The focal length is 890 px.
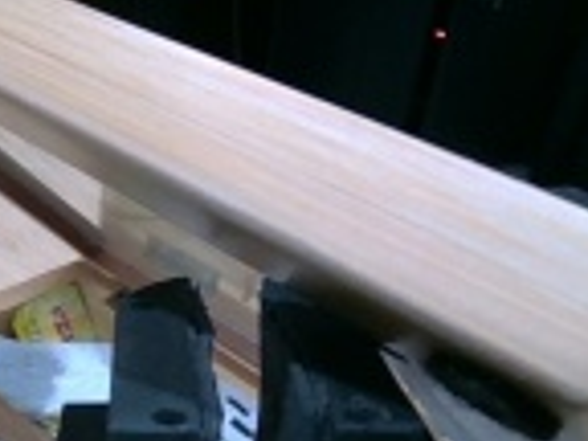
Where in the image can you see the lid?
(149,144)

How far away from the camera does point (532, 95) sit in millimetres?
2133

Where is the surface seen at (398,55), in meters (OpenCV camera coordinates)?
(0.182, -0.300, 1.705)

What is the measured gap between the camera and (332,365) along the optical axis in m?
0.084

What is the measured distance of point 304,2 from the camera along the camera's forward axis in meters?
1.745

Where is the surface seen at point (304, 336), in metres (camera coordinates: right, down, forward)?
(0.001, 0.012, 0.088)

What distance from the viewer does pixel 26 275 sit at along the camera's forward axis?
464mm

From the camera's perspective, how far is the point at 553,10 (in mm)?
2000

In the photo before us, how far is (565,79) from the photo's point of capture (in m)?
2.166

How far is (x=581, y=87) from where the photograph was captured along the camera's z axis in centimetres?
215.4

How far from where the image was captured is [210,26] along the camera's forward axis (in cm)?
159.9

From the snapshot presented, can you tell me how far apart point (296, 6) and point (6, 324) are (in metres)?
1.510
